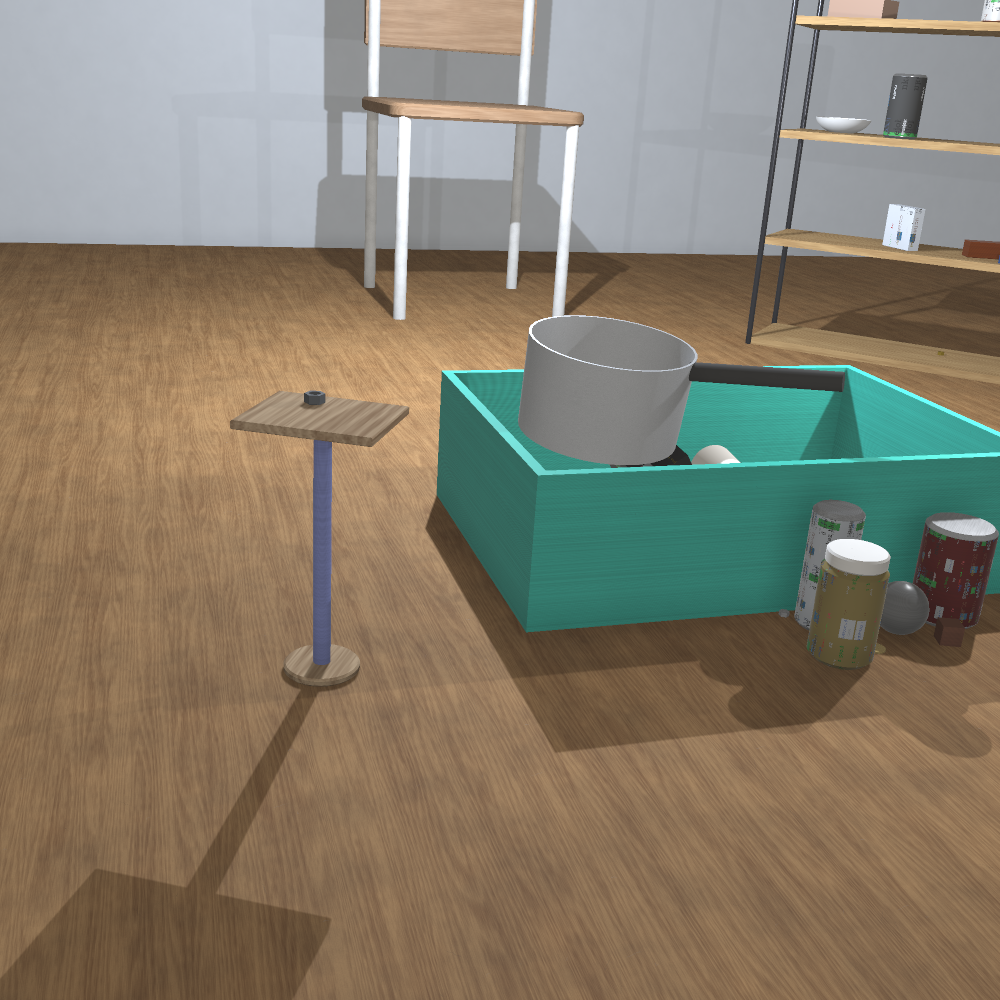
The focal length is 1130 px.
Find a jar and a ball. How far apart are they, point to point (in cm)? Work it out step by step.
Jar: pixel (849, 604), depth ≈ 108.4 cm
Ball: pixel (904, 608), depth ≈ 116.3 cm
Gap across the image ≈ 8.2 cm
Depth gap = 116.3 - 108.4 = 7.9 cm
Straight-line distance = √(gap across the image² + depth gap²) = √(8.2² + 7.9²) = 11.4 cm
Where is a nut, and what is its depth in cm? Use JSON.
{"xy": [314, 397], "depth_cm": 98.6}
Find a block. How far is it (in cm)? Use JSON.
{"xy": [949, 632], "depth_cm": 117.1}
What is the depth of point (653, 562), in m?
1.162
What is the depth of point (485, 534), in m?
1.280
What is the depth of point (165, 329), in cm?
231.0
